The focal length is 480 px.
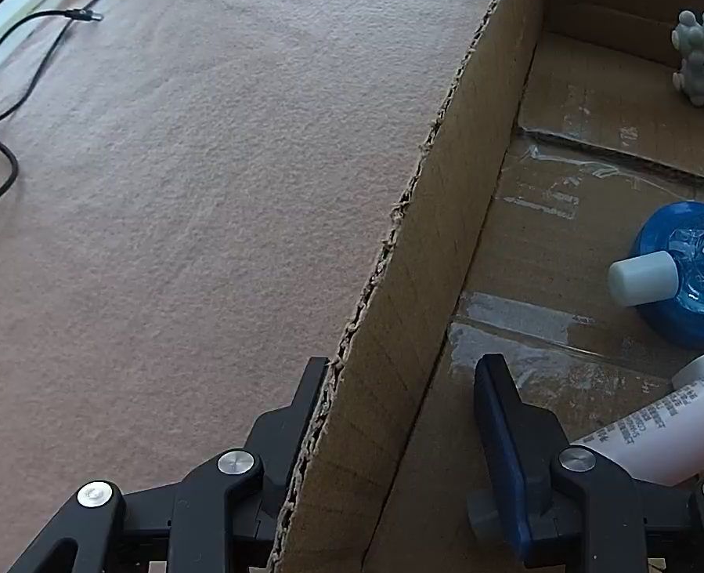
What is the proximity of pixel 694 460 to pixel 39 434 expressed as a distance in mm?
199

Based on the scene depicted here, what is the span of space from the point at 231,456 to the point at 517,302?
0.098 m

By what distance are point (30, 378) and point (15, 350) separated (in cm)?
1.7

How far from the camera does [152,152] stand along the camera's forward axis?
201 mm

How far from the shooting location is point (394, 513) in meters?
0.118

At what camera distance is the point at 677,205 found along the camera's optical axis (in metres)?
0.133

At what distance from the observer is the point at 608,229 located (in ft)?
0.488

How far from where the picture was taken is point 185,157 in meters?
0.195

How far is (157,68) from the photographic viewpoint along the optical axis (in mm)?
234

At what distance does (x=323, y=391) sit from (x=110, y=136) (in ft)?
0.652

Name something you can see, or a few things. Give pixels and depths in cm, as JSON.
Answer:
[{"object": "cardboard box", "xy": [416, 225], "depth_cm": 9.7}, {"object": "pink blanket", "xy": [143, 211], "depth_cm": 18.5}]

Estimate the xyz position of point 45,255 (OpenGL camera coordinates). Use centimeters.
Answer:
(-13.6, 1.1, -18.2)

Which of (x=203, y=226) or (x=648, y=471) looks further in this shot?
(x=203, y=226)

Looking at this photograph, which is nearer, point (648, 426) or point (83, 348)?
point (648, 426)

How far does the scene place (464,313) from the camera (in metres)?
0.143

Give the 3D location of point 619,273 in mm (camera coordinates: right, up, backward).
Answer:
(71, 3, -114)

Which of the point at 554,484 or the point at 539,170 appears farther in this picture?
the point at 539,170

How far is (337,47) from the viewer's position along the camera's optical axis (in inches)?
8.61
